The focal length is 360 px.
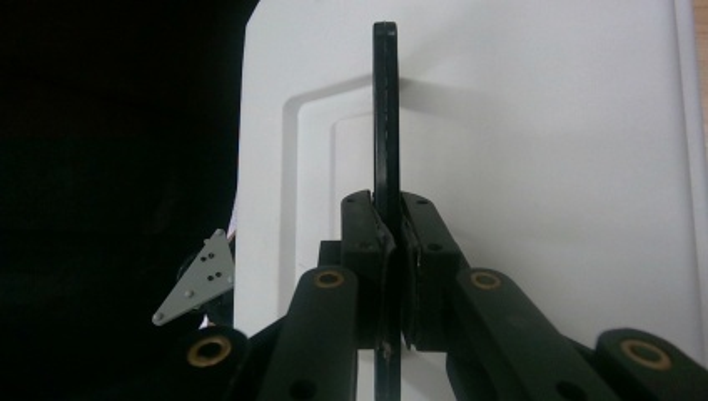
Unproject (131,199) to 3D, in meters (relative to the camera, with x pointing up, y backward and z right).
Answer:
(0.001, -1.016, -0.626)

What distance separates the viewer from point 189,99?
1.062 metres

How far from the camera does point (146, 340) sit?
3.600ft

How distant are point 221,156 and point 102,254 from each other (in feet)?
1.417

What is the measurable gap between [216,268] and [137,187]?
2.832 feet

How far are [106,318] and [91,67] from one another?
2.202 feet

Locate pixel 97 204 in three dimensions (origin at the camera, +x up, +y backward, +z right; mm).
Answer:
(-12, -957, -679)

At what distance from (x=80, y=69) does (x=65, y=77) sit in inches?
1.50

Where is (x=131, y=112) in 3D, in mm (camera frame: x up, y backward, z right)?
(235, -971, -598)

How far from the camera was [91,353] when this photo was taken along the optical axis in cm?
99.2

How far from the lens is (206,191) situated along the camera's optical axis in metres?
1.167

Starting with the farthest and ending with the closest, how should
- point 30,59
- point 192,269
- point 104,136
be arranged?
point 104,136, point 30,59, point 192,269

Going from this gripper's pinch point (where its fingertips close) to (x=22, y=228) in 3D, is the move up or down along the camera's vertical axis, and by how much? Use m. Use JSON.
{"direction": "down", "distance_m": 0.060}

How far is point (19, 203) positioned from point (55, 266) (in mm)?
178

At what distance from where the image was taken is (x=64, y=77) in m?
0.858

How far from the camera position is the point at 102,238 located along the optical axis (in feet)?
3.216

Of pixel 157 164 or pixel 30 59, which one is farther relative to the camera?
pixel 157 164

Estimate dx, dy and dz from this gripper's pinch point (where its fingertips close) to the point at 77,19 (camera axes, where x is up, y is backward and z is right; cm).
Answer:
(42.8, -72.7, -65.1)

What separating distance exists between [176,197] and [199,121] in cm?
24.5

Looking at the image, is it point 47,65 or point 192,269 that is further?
point 47,65

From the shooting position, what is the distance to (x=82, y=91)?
2.925ft

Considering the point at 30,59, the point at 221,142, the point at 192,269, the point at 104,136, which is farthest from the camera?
the point at 221,142

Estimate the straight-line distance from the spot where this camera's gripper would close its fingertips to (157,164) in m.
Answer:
1.104

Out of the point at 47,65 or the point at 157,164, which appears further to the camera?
the point at 157,164

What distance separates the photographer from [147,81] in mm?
975

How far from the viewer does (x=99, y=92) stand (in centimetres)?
91.2
